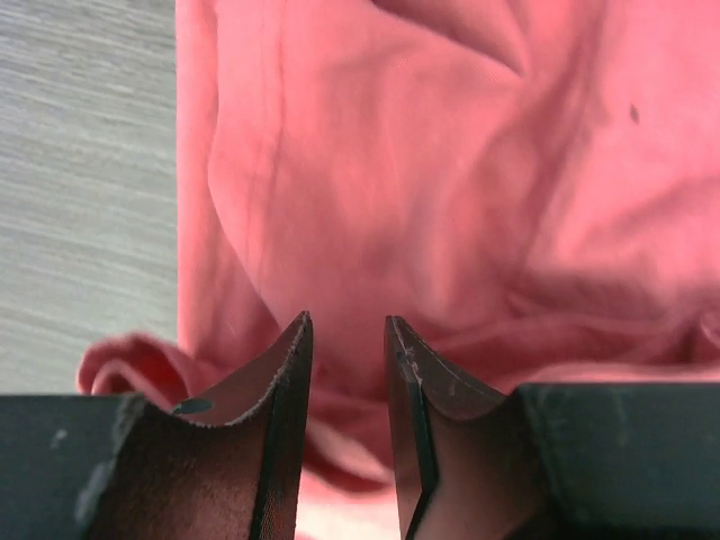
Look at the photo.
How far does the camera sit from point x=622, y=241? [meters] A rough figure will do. 0.15 meters.
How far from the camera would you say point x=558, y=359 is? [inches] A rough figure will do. 6 inches.
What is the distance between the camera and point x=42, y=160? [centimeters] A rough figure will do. 19 centimeters.
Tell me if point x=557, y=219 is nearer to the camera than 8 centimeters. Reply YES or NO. NO.
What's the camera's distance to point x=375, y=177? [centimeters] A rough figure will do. 16 centimeters.
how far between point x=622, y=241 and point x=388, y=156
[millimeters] 85 millimeters.
